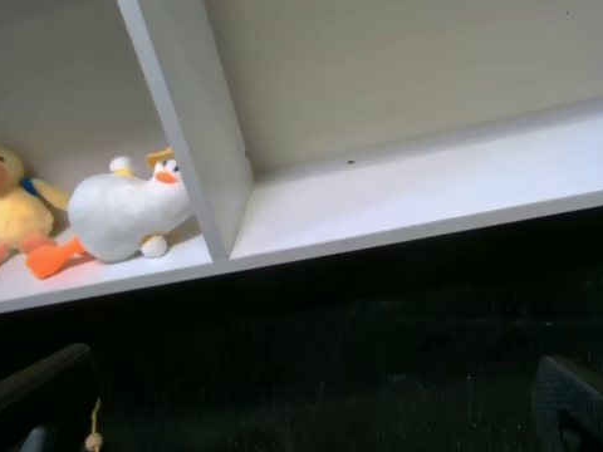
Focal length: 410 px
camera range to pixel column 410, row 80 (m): 0.460
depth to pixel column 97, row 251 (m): 0.348
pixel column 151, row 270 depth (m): 0.331
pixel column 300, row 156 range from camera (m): 0.497
